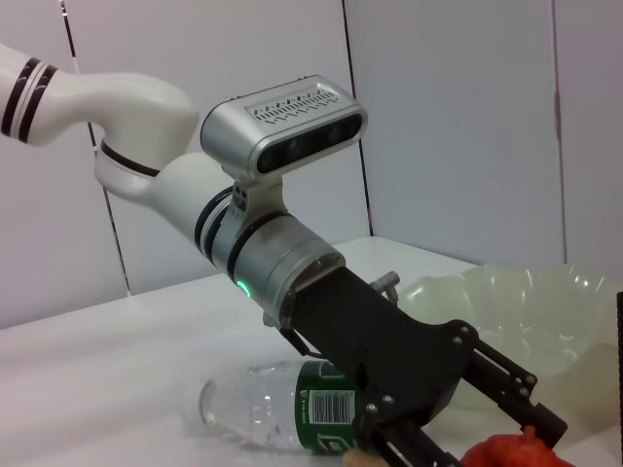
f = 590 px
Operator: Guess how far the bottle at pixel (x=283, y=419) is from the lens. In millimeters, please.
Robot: 397
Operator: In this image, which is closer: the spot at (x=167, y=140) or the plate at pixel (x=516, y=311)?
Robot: spot at (x=167, y=140)
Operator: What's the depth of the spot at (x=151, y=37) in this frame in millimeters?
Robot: 818
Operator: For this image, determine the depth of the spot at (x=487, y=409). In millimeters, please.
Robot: 429
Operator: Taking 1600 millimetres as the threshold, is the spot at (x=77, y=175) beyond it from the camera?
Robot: no
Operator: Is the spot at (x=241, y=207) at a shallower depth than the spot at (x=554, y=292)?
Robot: yes
